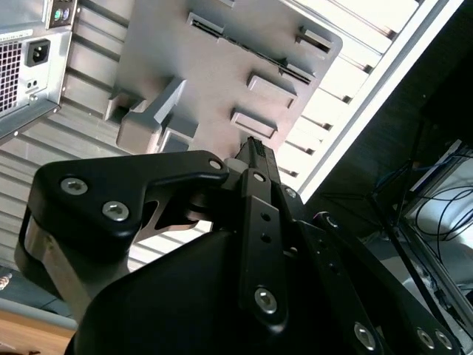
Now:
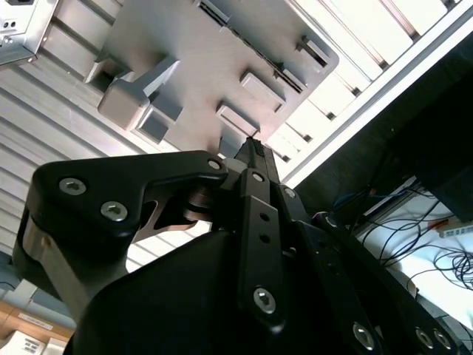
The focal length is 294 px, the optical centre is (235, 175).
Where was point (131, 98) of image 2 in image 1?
[142, 128]
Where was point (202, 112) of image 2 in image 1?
[218, 123]
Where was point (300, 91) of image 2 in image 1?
[308, 82]
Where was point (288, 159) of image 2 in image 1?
[312, 151]
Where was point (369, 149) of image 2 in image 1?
[402, 122]
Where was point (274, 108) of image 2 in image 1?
[286, 104]
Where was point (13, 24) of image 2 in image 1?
[35, 82]
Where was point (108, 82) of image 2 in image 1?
[123, 116]
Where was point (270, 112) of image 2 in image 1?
[283, 109]
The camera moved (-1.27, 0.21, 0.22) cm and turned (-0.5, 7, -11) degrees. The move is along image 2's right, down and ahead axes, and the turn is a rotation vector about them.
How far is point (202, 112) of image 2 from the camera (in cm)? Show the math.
In image 1: (218, 123)
Lens distortion: small
With the camera's turn undone = (218, 123) rotated by (0.5, -7, 11) degrees = (192, 114)
Parallax in x = 192 - 202 = -10 px
Pixels from centre = 192 - 235 = -43 px
Depth = (focal length * move right - pixels from centre * move ahead) / parallax = (294 * (-1.27) - (-43) * 0.22) / (-10) = (-373.38 - (-9.46)) / (-10) = -363.92 / (-10) = 36.4 cm
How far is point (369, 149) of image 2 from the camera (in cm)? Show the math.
In image 1: (402, 122)
Lens distortion: small
With the camera's turn undone = (402, 122) rotated by (0.5, -7, 11) degrees = (364, 150)
Parallax in x = 364 - 369 = -5 px, too small to triangulate
Depth: about 127.7 cm
